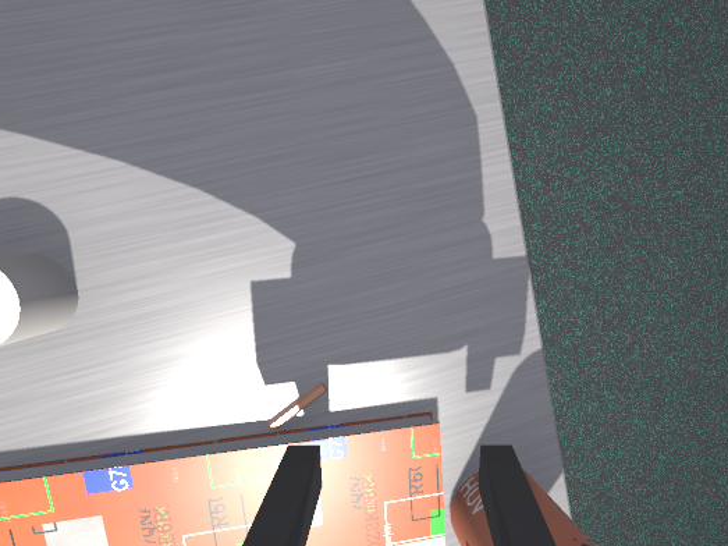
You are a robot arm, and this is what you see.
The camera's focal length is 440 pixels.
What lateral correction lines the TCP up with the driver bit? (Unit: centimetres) left 5.0
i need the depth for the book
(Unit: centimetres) 19.5
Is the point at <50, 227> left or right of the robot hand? left
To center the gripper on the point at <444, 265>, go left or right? right
